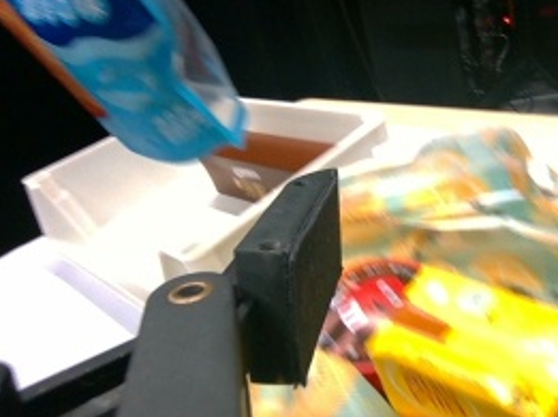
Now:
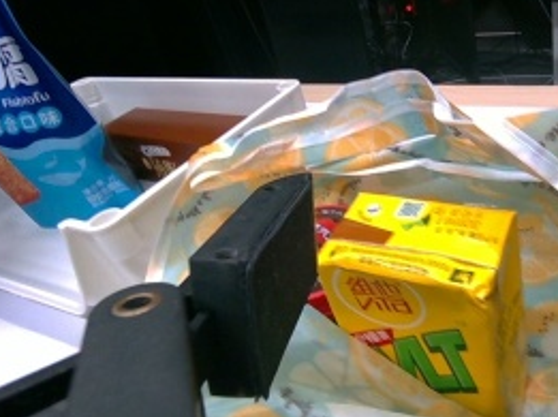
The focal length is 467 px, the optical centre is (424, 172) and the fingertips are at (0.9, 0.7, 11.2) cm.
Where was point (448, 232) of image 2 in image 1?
[514, 335]
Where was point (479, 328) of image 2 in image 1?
out of view
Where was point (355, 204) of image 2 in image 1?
[420, 281]
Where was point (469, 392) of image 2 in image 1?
out of view
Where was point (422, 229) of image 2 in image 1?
[486, 328]
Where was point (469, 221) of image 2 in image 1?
[538, 324]
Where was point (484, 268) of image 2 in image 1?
[548, 390]
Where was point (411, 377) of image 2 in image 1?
out of view
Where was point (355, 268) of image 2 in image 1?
[413, 367]
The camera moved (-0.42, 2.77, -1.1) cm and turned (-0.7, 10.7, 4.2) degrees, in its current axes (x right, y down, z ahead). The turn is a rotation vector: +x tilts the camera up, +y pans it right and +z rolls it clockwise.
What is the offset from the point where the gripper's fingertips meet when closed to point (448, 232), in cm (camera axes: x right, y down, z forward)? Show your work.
In image 1: (514, 335)
Lens distortion: small
Without the rotation = (514, 335) rotated by (0.7, -10.7, -4.2) degrees = (437, 322)
Parallax in y = 322 - 232 = 90 px
Pixels from centre = 322 - 172 = 150 px
Depth = (focal length * move down - pixels from centre * move ahead) / parallax = (467 * 2.77 - 150 * (-1.1)) / 90 = (1293.59 - (-165)) / 90 = 1458.59 / 90 = 16.2 cm
Right of the camera = (x - centre x) * depth / focal length = (448 - 424) * 16.2 / 467 = 0.8 cm
Down from the camera = (y - centre y) * depth / focal length = (232 - 172) * 16.2 / 467 = 2.1 cm
Offset = (right, down, depth) - fingertips = (0.8, 2.1, 16.2) - (0.9, 0.7, 11.2) = (-0.1, 1.4, 5.0) cm
If I closed now, would that point be between the fingertips? no
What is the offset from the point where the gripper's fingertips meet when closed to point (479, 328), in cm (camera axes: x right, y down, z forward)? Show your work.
In image 1: out of view, so can't triangulate
Depth by eye ~ 14.9 cm
Right of the camera = (x - centre x) * depth / focal length = (479 - 424) * 14.9 / 467 = 1.8 cm
Down from the camera = (y - centre y) * depth / focal length = (328 - 172) * 14.9 / 467 = 5.0 cm
Offset = (right, down, depth) - fingertips = (1.8, 5.0, 14.9) - (0.9, 0.7, 11.2) = (0.9, 4.3, 3.7) cm
If I closed now, would that point be between the fingertips? no
